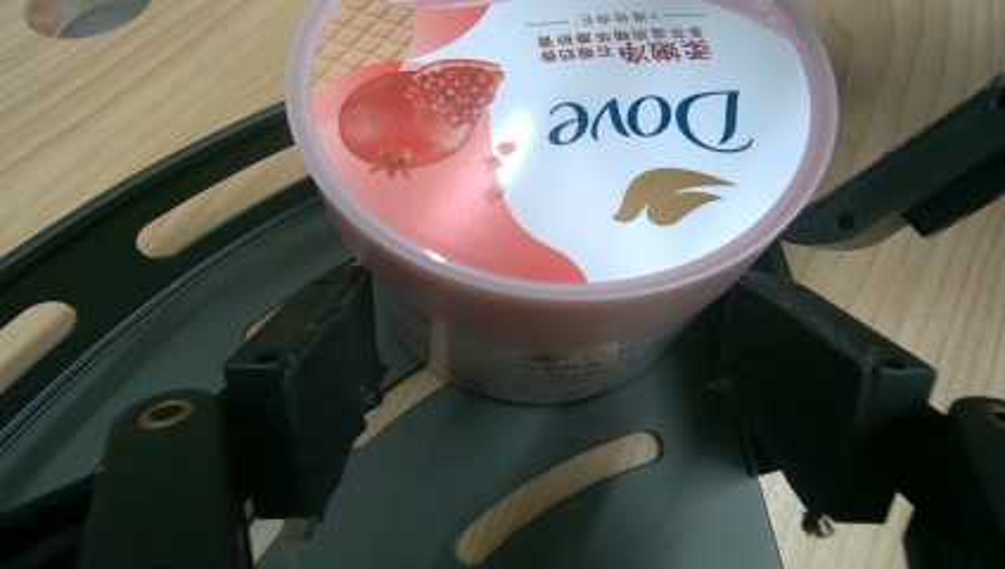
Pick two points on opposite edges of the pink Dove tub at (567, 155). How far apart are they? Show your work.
Real size ≈ 7.6 cm
Edges: (325, 201), (807, 201)
Size in the image = 807 - 325 = 482 px
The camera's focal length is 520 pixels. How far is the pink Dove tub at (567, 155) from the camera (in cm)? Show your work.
Distance from the camera = focal length × real size / size in the image = 520 × 7.6 / 482 = 8.2 cm
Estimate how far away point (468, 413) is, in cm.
13.5
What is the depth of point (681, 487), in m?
0.128
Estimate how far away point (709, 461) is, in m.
0.130
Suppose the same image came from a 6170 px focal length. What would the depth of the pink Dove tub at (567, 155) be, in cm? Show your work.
Distance from the camera = focal length × real size / size in the image = 6170 × 7.6 / 482 = 97.3 cm
